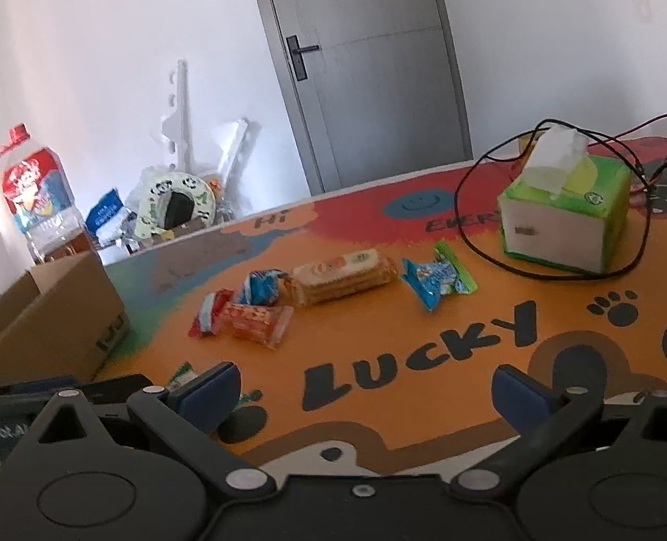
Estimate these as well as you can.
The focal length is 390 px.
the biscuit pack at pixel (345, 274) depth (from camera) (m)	0.33
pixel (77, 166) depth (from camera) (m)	1.89
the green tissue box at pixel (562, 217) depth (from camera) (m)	0.26
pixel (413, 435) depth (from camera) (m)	0.20
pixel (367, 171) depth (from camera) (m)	2.00
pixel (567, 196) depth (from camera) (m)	0.26
